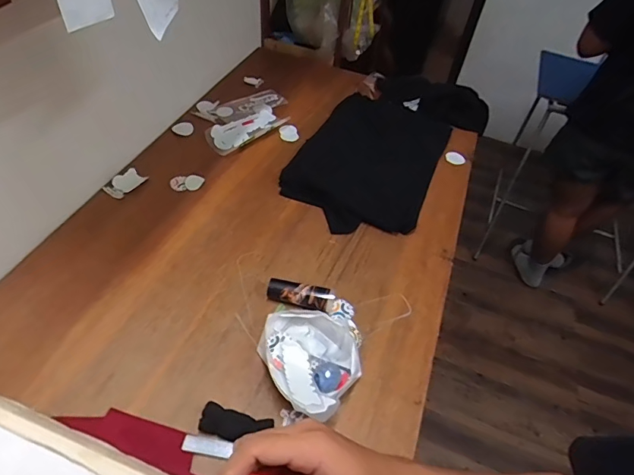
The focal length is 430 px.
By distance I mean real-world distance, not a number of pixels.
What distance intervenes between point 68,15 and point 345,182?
0.76 metres

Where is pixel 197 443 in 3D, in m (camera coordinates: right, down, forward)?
(-0.203, 0.350, 0.723)

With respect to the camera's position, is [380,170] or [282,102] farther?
[282,102]

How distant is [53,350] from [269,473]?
2.373ft

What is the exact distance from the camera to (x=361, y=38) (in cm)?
156.3

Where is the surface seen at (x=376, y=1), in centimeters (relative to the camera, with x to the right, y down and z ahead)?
(29.4, -115.7, 209.3)

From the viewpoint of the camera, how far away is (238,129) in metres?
1.32

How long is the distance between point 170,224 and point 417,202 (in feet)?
2.13

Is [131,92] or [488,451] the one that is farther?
[488,451]

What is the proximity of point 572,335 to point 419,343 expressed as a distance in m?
1.40

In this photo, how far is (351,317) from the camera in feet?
3.03

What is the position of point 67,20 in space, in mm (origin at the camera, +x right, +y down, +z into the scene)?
(-294, -256, 500)

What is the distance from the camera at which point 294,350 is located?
0.84m

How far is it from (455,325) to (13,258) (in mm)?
1605

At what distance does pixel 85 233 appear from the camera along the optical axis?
101.1cm

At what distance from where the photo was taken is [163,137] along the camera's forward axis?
125.4cm

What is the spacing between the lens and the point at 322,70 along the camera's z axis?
5.338 ft

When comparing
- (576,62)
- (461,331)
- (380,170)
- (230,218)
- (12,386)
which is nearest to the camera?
(12,386)

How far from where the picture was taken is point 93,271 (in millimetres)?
936

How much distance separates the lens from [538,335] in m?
1.88

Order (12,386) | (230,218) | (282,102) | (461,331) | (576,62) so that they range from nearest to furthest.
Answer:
(12,386) → (230,218) → (282,102) → (576,62) → (461,331)

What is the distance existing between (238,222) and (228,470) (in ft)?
2.76

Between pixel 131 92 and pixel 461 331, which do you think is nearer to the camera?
pixel 131 92
